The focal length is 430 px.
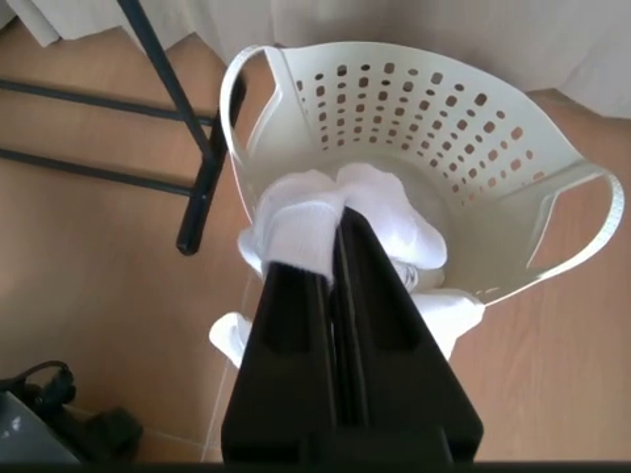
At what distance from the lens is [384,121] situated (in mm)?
755

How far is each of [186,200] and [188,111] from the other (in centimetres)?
22.9

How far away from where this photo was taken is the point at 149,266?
0.838 m

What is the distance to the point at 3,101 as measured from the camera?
0.946 metres

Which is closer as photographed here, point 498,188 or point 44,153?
point 498,188

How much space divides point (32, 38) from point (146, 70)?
314mm

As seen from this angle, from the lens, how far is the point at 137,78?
954 mm

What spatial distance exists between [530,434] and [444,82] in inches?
23.87

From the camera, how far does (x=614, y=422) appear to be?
2.487 ft

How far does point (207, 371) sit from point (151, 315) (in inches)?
6.04

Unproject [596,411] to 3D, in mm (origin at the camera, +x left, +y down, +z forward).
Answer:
(-484, 304, 762)

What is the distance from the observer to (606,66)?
2.525ft

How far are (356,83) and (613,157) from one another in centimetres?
58.2

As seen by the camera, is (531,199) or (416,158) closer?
(531,199)

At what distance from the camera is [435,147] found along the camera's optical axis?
30.05 inches

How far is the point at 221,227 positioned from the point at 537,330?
62.4 cm

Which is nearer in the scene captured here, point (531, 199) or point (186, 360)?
point (531, 199)

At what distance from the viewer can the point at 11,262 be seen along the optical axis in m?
0.846

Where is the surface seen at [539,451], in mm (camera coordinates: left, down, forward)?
(-383, 368, 750)

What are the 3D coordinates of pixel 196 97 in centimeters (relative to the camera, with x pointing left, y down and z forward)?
(26.6, -31.1, 93.7)

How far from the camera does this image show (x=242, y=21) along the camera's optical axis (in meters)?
0.832
